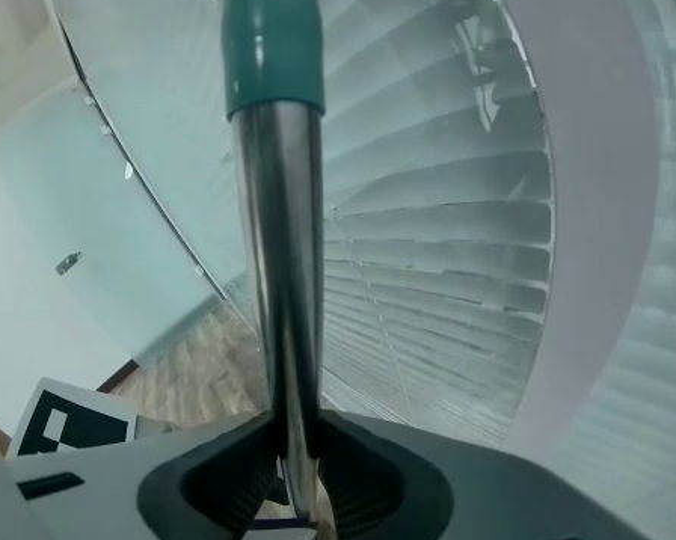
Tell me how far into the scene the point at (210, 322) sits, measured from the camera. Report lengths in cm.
Approximately 156.4 cm.
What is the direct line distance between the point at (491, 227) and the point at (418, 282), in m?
They're about 0.075 m apart.
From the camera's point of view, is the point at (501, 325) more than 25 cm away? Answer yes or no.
no
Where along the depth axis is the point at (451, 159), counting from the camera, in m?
About 0.109 m.
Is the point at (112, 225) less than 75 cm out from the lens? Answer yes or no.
no
